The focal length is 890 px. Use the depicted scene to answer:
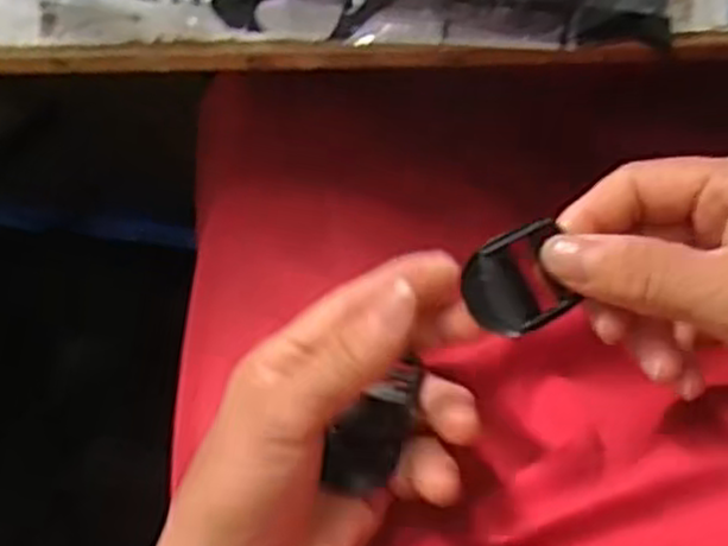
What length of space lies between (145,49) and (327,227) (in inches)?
4.02

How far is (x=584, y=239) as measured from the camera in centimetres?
27.6

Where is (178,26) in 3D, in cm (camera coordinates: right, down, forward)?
(-7.0, -9.3, 33.7)

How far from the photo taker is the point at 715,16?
1.024 feet

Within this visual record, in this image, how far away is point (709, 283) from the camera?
25.3 cm

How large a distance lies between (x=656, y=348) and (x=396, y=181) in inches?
5.94

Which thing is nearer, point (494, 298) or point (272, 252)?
point (494, 298)

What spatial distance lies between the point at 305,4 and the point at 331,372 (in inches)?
5.23

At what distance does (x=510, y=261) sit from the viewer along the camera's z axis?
287 millimetres

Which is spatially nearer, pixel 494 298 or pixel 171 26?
pixel 494 298

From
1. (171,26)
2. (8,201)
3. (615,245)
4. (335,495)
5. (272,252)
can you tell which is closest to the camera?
(615,245)

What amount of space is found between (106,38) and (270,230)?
10.0 centimetres

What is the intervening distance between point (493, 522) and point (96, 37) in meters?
0.235

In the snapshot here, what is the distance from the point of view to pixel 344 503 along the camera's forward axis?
30.7 cm

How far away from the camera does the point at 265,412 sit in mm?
278

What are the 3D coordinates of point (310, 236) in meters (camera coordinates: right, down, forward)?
(-0.023, -0.015, 0.380)

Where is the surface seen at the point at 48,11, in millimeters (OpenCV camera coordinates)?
(-123, -102, 348)

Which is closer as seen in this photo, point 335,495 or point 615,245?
point 615,245

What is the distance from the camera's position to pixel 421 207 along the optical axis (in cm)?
39.0

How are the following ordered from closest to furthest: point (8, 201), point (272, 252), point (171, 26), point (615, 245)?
point (615, 245), point (171, 26), point (272, 252), point (8, 201)

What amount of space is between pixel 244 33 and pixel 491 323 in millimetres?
144

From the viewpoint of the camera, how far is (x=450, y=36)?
312 millimetres

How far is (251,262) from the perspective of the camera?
38.3cm
